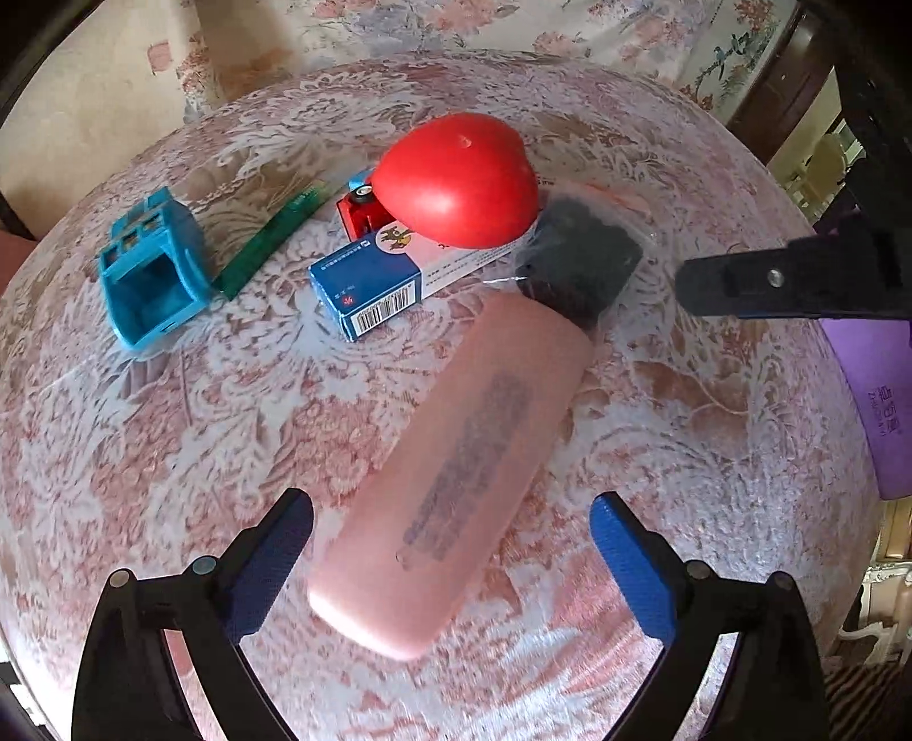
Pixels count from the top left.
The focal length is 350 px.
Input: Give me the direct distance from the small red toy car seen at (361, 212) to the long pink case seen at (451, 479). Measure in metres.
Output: roughly 0.121 m
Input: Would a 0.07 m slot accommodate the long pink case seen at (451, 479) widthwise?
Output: Yep.
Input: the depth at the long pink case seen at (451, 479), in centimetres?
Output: I'd say 10.7 cm.
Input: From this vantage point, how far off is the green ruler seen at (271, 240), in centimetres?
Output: Looks like 15.8 cm.
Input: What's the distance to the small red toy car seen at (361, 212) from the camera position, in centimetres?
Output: 14.1 cm.
